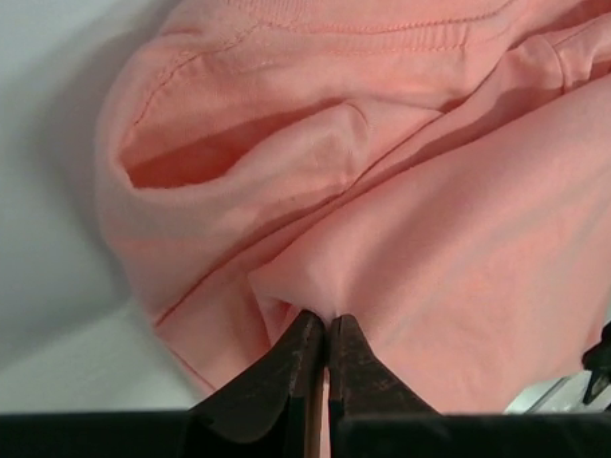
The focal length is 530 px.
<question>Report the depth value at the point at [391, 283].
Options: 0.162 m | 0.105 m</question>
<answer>0.162 m</answer>
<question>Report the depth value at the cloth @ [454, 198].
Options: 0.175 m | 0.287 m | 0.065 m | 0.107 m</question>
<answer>0.175 m</answer>
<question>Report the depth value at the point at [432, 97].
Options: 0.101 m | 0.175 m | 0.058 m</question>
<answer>0.175 m</answer>
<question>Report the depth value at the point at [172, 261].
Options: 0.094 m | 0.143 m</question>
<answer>0.143 m</answer>
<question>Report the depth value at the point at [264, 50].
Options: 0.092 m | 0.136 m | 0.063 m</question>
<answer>0.136 m</answer>
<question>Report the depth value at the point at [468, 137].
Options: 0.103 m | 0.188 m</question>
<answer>0.188 m</answer>
